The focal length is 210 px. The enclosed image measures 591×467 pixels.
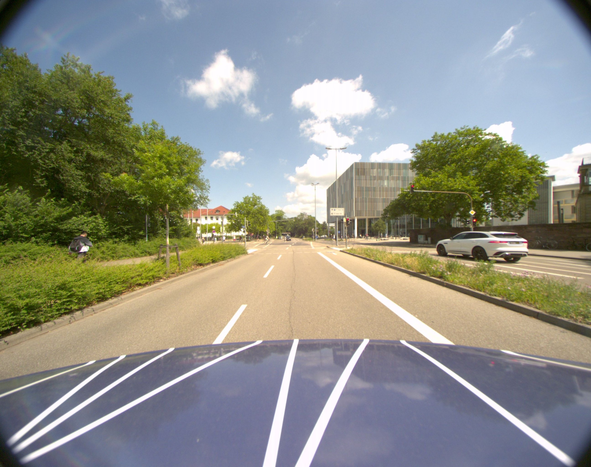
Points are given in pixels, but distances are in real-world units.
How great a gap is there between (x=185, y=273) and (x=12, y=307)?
5.24 meters

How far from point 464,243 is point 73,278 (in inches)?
655

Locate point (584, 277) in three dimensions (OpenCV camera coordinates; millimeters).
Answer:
(10989, 1575, 7936)

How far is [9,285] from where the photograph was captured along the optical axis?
359 cm

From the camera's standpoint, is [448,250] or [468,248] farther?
[448,250]

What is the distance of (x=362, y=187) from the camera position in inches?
2987

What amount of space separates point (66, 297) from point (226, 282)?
406cm

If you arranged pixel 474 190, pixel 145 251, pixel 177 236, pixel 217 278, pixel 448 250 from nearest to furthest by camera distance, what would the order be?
1. pixel 217 278
2. pixel 448 250
3. pixel 145 251
4. pixel 177 236
5. pixel 474 190

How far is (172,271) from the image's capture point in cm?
756

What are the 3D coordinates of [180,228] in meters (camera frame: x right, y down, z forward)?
(-12.24, -0.77, 21.93)

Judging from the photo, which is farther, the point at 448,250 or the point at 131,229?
the point at 131,229

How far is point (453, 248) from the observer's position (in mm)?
13028

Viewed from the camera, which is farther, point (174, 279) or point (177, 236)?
point (177, 236)

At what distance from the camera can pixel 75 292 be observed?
162 inches

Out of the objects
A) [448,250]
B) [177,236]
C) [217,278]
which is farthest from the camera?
[177,236]

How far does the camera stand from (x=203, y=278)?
8467mm

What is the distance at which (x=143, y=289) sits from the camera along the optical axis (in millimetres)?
6180

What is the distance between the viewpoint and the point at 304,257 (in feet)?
49.2

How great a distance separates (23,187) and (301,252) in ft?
59.3

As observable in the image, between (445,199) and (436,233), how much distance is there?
882cm

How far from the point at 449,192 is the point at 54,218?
1239 inches

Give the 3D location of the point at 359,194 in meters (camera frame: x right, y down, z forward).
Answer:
(22.94, -15.12, 75.79)

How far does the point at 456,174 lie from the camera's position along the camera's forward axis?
83.5 ft
